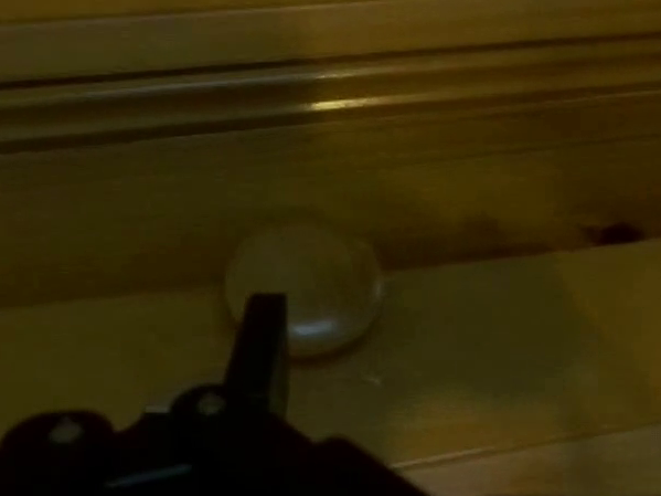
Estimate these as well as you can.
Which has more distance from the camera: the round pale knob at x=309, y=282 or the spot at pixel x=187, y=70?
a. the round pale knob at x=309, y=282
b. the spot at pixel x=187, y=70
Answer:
b.
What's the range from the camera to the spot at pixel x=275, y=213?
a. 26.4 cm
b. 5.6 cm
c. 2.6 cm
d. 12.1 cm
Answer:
a.
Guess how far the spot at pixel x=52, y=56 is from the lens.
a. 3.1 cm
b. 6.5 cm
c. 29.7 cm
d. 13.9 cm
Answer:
c.
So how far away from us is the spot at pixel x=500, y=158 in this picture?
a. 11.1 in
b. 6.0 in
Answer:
a.
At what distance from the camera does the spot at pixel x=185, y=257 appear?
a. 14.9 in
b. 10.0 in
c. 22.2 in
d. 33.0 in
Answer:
b.
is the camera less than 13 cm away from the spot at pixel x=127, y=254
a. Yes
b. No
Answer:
b.
